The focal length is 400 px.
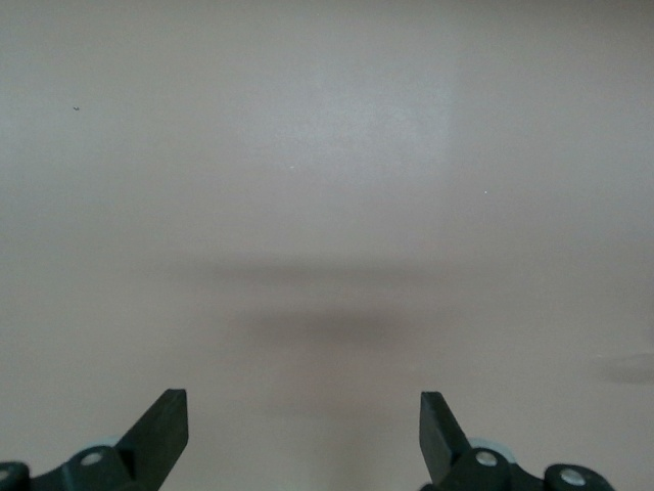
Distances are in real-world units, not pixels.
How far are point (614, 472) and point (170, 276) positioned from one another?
75.4 cm

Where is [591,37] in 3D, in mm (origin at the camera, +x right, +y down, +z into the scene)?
(345, -281, 520)

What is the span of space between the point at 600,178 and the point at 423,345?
0.343 metres

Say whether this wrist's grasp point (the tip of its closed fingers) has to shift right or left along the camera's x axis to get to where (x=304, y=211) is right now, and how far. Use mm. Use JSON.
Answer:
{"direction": "left", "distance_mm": 27}

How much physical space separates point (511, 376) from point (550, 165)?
31.7 centimetres

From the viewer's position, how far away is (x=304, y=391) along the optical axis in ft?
2.008

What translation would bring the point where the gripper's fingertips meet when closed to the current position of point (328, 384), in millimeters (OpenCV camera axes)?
(8, 144, 445)

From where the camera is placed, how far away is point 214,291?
23.22 inches

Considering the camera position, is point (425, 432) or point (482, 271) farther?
point (482, 271)

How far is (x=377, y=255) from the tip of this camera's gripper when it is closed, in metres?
0.422

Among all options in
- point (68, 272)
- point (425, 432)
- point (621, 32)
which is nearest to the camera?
point (425, 432)

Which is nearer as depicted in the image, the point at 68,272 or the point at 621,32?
the point at 621,32

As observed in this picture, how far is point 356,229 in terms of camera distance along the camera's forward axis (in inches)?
22.43

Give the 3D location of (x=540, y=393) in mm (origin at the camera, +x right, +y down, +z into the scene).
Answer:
(322, 220, 603)

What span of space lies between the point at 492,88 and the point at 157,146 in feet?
1.540

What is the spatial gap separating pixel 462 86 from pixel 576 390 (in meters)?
0.484

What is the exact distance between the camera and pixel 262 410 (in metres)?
0.619

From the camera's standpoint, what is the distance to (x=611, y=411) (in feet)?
1.987

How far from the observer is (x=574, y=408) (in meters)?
0.606

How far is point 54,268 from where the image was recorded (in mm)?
590

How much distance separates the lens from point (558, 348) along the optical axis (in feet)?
1.940

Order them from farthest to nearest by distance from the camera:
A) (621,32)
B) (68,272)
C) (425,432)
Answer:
(68,272), (621,32), (425,432)

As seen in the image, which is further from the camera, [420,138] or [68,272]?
[68,272]

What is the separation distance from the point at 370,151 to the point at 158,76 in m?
0.310

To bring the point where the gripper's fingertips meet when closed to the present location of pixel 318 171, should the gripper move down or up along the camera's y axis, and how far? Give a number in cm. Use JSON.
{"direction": "up", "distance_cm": 17.3}

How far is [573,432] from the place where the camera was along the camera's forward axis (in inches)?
24.11

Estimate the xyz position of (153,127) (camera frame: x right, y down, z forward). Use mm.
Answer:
(-248, -172, 553)
